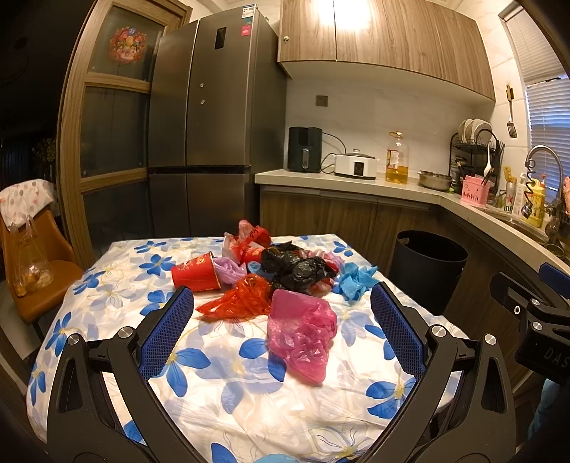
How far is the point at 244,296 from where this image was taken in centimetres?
32.1

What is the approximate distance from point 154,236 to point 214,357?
1.345 meters

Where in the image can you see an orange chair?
(62, 274)

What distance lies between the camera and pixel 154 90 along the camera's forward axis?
38.75 inches

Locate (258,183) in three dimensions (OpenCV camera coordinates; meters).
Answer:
(-0.129, -0.226, 1.127)

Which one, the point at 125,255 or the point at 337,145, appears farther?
the point at 337,145

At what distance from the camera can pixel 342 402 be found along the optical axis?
0.653ft

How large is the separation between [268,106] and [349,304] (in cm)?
115.8

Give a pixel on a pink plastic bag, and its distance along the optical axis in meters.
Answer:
(303,331), 0.249 meters

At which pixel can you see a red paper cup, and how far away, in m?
(196,274), 0.356 m

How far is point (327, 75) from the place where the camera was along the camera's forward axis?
1249 mm

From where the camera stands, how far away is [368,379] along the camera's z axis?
0.230 metres

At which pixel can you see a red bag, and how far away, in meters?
(242, 299), 0.319 meters

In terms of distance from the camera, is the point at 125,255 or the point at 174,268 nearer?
the point at 174,268

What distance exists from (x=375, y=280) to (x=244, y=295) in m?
0.278

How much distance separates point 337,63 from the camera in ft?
3.317

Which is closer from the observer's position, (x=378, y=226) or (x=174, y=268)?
(x=174, y=268)

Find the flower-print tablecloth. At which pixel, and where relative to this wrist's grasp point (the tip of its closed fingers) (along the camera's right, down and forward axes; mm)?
(228, 399), offset (-62, 164, 55)

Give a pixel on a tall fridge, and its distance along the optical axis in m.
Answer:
[214,142], 0.983 m

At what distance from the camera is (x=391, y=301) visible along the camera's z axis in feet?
0.288

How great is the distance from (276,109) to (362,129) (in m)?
0.626

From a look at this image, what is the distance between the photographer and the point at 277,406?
0.614ft

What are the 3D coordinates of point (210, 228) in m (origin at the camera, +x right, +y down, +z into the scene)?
(-0.394, 0.009, 1.142)
